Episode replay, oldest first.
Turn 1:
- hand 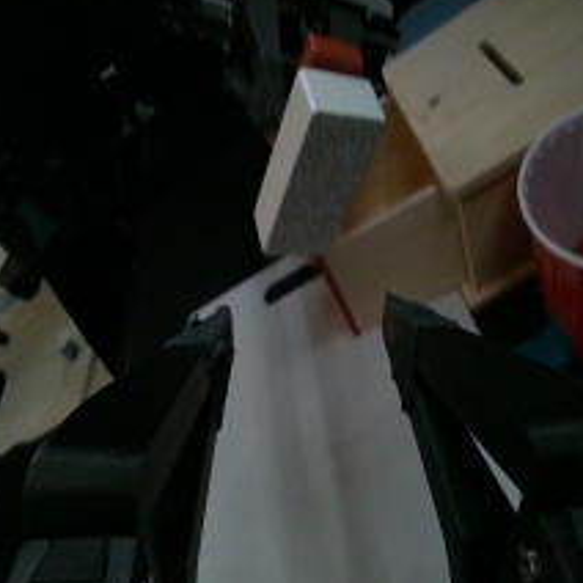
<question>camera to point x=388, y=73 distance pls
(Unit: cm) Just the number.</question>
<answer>38.8</answer>
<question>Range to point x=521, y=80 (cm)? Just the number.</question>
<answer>31.3</answer>
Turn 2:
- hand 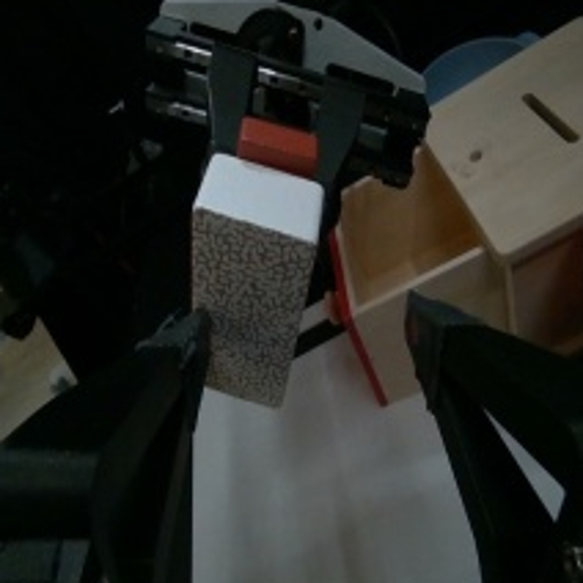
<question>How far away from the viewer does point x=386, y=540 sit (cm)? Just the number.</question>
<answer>31.2</answer>
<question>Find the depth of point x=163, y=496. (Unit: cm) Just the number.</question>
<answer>10.9</answer>
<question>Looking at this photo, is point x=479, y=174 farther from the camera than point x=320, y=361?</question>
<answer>No</answer>
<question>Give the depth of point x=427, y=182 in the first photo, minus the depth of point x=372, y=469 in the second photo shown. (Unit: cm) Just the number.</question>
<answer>10.2</answer>
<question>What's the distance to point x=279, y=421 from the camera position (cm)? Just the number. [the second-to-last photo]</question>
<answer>39.6</answer>
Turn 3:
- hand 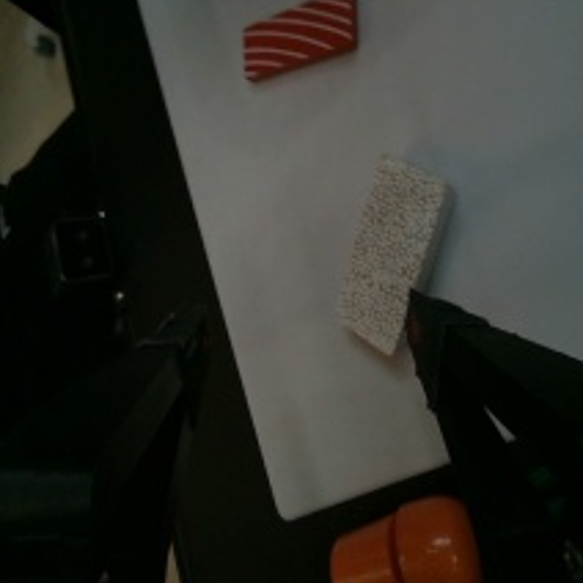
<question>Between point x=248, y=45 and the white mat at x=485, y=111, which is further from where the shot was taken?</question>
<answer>point x=248, y=45</answer>
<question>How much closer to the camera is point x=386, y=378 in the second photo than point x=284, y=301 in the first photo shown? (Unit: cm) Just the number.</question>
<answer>12.5</answer>
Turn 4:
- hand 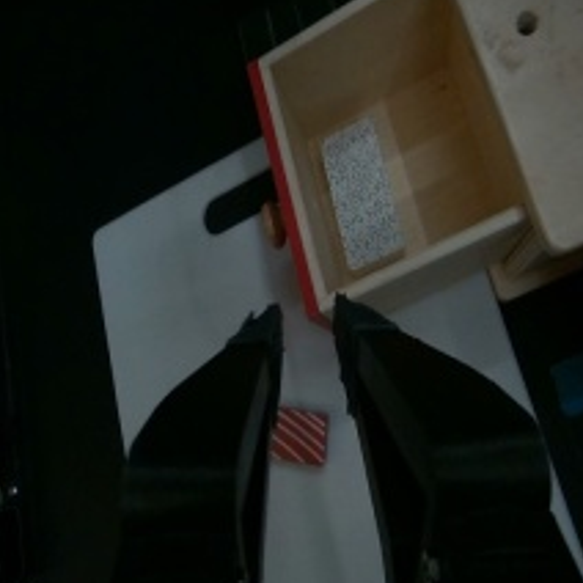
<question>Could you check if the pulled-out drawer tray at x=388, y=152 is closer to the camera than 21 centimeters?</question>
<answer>No</answer>
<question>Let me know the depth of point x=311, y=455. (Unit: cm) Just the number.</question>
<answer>28.4</answer>
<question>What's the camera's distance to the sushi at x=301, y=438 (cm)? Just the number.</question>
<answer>28.8</answer>
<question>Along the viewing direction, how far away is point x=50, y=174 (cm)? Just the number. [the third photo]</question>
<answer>57.2</answer>
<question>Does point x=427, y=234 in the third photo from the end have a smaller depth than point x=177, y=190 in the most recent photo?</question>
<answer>No</answer>
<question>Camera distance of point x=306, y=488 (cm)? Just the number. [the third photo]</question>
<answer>27.9</answer>
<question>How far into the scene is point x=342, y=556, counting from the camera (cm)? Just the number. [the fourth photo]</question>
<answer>28.3</answer>
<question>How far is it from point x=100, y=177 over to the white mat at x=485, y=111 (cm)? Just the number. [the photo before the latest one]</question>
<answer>32.1</answer>
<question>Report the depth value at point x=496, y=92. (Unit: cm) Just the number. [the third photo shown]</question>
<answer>21.3</answer>
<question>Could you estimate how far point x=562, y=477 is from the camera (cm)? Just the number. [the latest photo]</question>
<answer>26.0</answer>
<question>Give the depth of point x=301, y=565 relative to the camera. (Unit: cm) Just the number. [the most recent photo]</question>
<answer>28.8</answer>
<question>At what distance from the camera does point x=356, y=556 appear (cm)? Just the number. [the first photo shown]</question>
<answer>31.5</answer>
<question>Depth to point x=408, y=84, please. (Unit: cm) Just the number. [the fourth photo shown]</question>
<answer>29.8</answer>
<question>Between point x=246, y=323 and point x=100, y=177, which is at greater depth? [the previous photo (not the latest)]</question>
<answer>point x=100, y=177</answer>
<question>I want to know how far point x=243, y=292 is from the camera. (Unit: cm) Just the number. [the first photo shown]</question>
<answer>50.2</answer>
